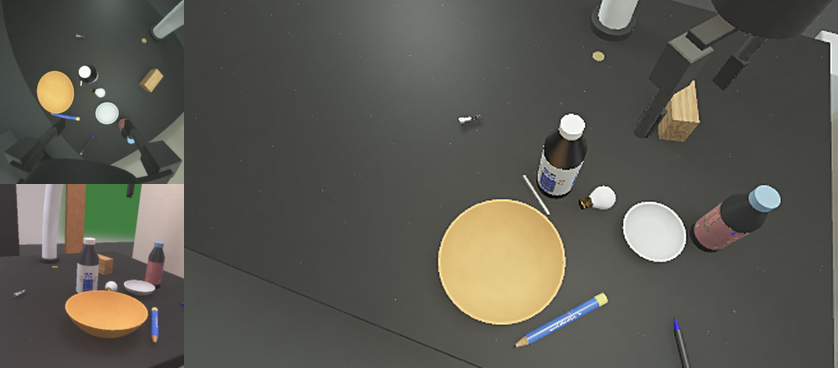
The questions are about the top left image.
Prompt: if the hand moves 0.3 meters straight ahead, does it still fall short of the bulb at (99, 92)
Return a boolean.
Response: False

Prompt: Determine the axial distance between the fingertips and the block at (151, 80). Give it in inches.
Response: 9 inches.

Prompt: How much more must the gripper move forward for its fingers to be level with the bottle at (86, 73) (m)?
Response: 0.11 meters.

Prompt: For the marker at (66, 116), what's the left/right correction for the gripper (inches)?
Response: Left 6 inches.

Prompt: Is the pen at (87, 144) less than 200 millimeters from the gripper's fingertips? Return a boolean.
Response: False

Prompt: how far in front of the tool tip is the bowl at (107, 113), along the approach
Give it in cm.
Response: 27 centimeters.

